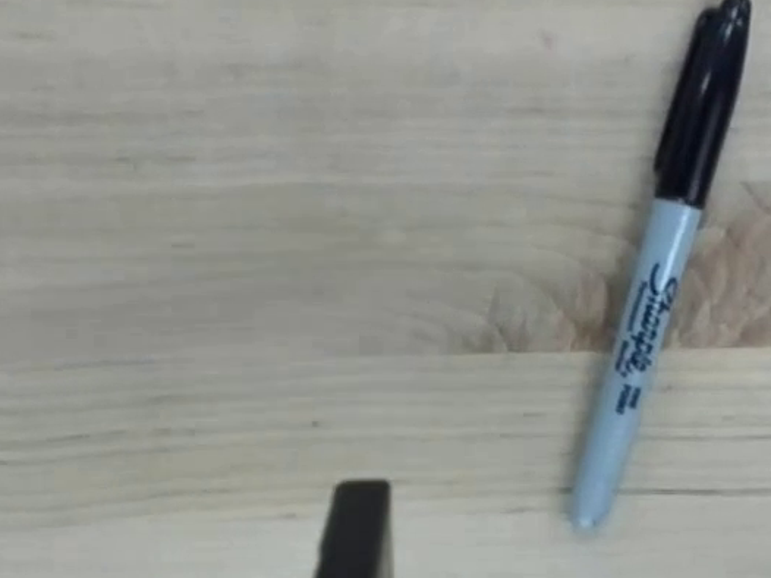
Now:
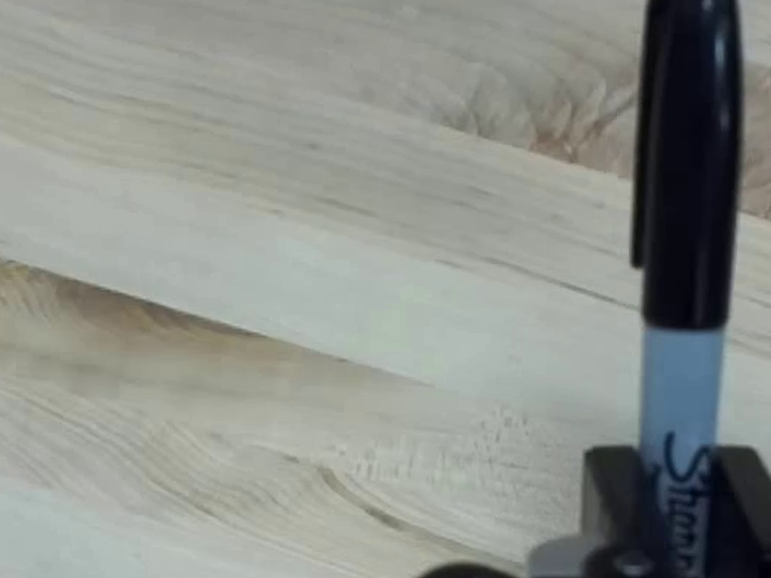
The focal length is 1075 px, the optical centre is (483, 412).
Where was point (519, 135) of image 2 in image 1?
[556, 337]
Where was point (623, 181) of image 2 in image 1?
[687, 350]
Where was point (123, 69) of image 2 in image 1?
[61, 405]
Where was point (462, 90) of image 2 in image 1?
[477, 306]
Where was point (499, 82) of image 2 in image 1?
[517, 285]
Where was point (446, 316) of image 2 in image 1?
[526, 573]
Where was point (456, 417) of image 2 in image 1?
out of view
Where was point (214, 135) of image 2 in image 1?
[192, 448]
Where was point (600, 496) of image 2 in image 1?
on the gripper
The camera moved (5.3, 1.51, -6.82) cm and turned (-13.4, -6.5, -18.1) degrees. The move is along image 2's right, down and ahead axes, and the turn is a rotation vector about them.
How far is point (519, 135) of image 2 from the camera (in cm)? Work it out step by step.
Match in image 1: (556, 337)
Lens distortion: small
Corrected for the turn = (556, 337) rotated by (13.4, 6.5, 18.1) degrees = (746, 125)
Parallax in x = 746 - 519 = 227 px
Pixels from centre = 746 - 483 = 263 px
Depth = (focal length * move right - pixels from centre * move ahead) / parallax = (1075 * 5.3 - 263 * (-6.82)) / 227 = (5697.5 - (-1793.66)) / 227 = 7491.16 / 227 = 33.0 cm
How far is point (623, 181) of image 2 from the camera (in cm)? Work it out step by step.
Match in image 1: (687, 350)
Lens distortion: small
Corrected for the turn = (687, 350) rotated by (13.4, 6.5, 18.1) degrees = (876, 180)
Parallax in x = 876 - 623 = 253 px
Pixels from centre = 876 - 483 = 393 px
Depth = (focal length * move right - pixels from centre * move ahead) / parallax = (1075 * 5.3 - 393 * (-6.82)) / 253 = (5697.5 - (-2680.26)) / 253 = 8377.76 / 253 = 33.1 cm
